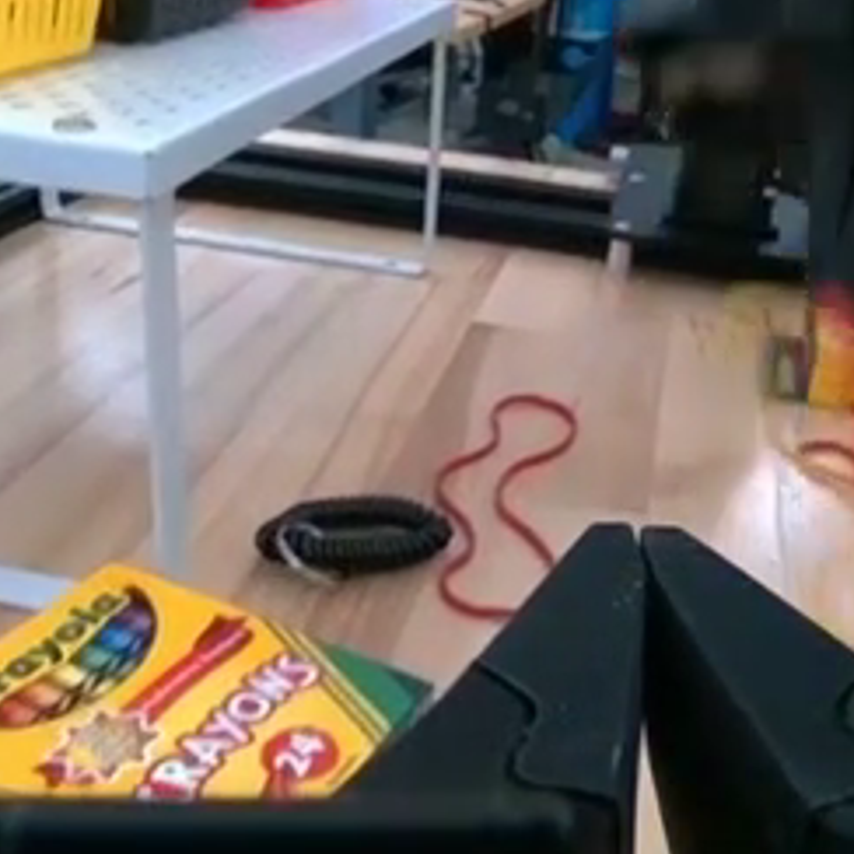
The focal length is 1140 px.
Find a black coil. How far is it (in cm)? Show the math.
Location: (355, 533)
Edges: (257, 537), (449, 537)
Span in pixels = 449 - 257 = 192 px
Actual span ≈ 5.9 cm
Depth = focal length × actual span / span in pixels = 1140 × 5.9 / 192 = 35.0 cm
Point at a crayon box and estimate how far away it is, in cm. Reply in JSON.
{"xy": [152, 694], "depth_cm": 25.3}
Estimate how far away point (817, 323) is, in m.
0.50
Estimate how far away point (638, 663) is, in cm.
8.2
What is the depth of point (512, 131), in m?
2.42
